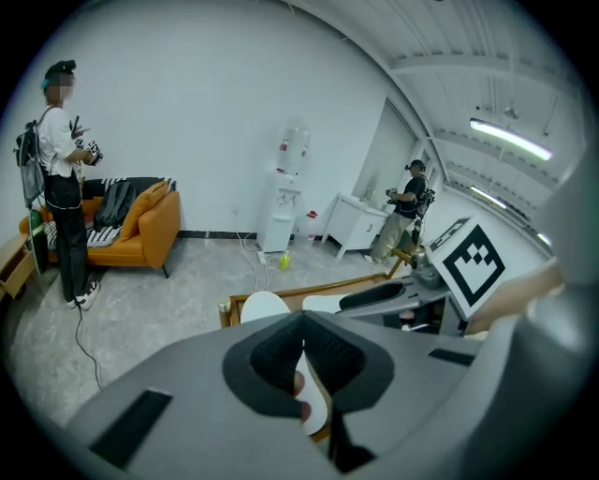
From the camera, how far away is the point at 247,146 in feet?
3.762

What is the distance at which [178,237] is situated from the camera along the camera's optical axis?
51.05 inches

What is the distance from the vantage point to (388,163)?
210.7 cm

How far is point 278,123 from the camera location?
112.2 centimetres

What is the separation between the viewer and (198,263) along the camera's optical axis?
1.122m

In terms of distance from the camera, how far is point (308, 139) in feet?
3.757

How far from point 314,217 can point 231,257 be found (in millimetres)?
1050

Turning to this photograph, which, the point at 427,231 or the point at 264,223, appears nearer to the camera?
the point at 264,223

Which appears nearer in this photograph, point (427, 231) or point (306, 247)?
point (306, 247)

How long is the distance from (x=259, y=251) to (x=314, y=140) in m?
1.383

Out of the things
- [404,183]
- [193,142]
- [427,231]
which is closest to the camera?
[193,142]

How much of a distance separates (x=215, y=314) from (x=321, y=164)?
1794 millimetres

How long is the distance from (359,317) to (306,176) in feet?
5.426

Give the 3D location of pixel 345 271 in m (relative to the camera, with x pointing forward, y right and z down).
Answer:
(1.741, 0.601, 0.380)

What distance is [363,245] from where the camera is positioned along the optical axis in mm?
2055

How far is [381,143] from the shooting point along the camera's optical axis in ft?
5.899

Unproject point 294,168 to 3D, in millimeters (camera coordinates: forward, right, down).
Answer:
(1272, -46, -713)
